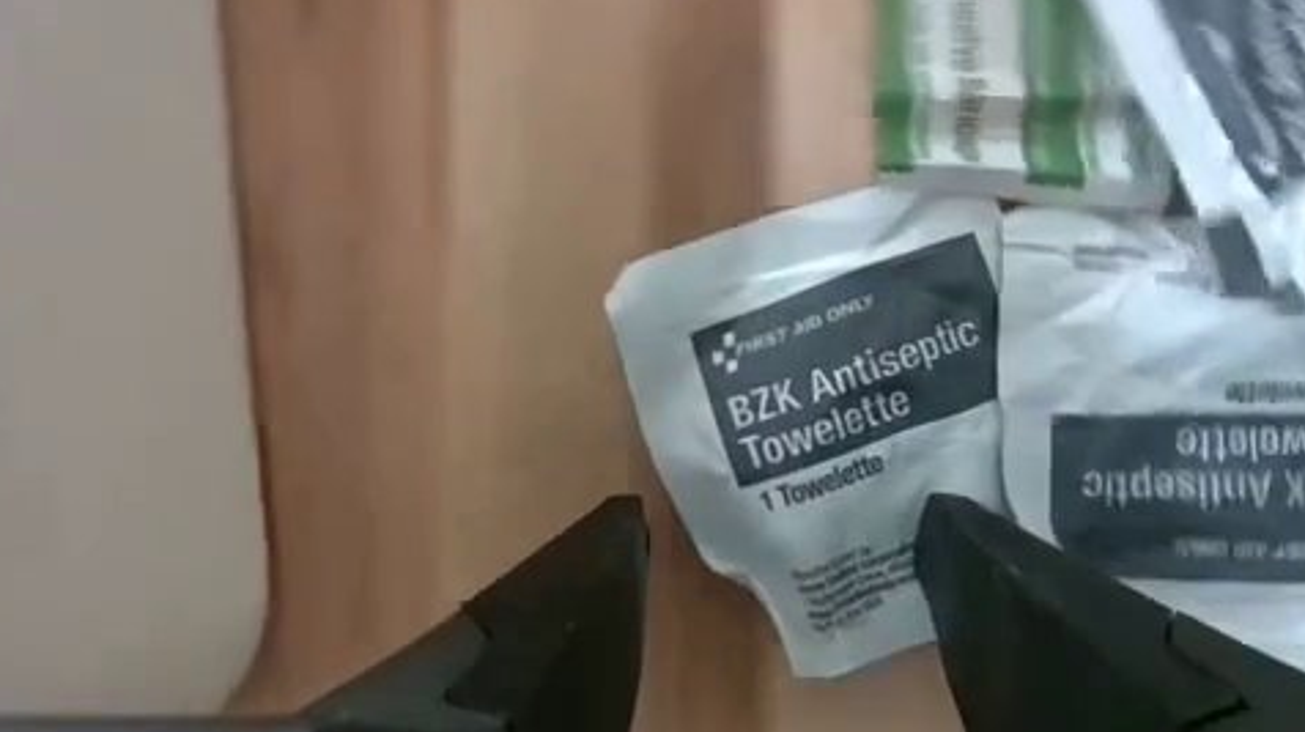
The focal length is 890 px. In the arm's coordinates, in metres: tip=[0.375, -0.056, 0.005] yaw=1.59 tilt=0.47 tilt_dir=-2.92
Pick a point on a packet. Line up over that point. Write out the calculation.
Packet: at (804, 327)
Where the gripper would land: (803, 554)
Gap right in the picture ≈ 0.001 m
Gap up in the picture ≈ 0.027 m
Picture right, in the arm's axes = (cos(yaw), sin(yaw)) = (cos(1.59), sin(1.59)) = (-0.019, 1.000)
Picture up, in the arm's axes = (-sin(yaw), cos(yaw)) = (-1.000, -0.019)
Move = gap right × picture right + gap up × picture up = 0.001 × (-0.019, 1.000) + 0.027 × (-1.000, -0.019) = (-0.027, 0.000) m
Target = tip + move = (0.375, -0.056) + (-0.027, 0.000) = (0.348, -0.056) m
Distance to move = √((-0.027)² + 0.000²) = 0.027 m
Lined up to begin with (within 0.02 m)? 0.027 ≥ 0.02, so no
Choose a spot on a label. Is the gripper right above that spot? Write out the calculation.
Label: at (1224, 497)
Where the gripper would land: (803, 554)
Gap right in the picture ≈ 0.048 m
Gap up in the picture ≈ 0.006 m
Picture right, in the arm's axes = (cos(yaw), sin(yaw)) = (cos(1.59), sin(1.59)) = (-0.019, 1.000)
Picture up, in the arm's axes = (-sin(yaw), cos(yaw)) = (-1.000, -0.019)
Move = gap right × picture right + gap up × picture up = 0.048 × (-0.019, 1.000) + 0.006 × (-1.000, -0.019) = (-0.007, 0.048) m
Target = tip + move = (0.375, -0.056) + (-0.007, 0.048) = (0.368, -0.008) m
Distance to move = √((-0.007)² + 0.048²) = 0.049 m
Lined up (within 0.02 m)? 0.049 ≥ 0.02, so no
